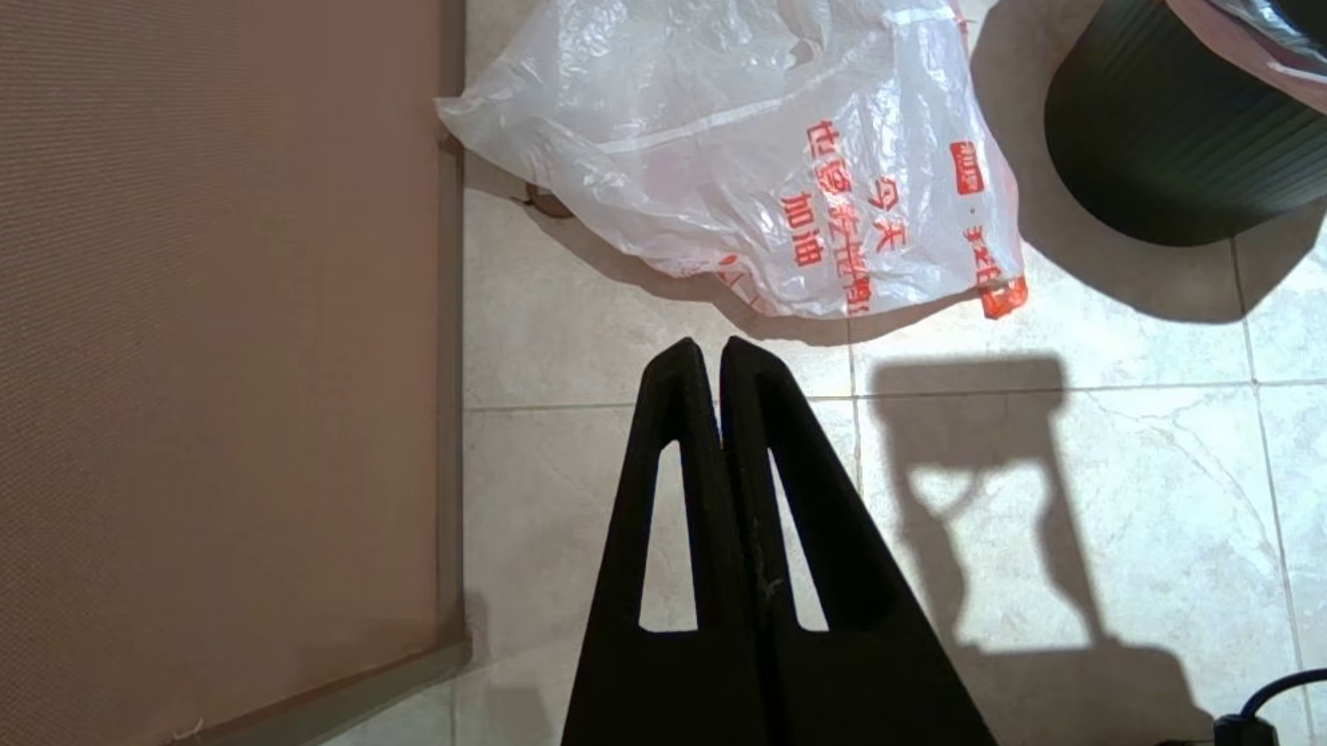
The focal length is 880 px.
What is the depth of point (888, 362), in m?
0.675
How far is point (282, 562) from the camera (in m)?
0.404
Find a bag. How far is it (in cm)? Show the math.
Position in the image: (725, 91)
Edge pixels: (441, 117), (981, 117)
Size in pixels = 981 − 441 = 540 px
True size ≈ 37.9 cm
Distance = focal length × true size / size in pixels = 880 × 37.9 / 540 = 61.8 cm
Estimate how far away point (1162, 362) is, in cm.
66.6
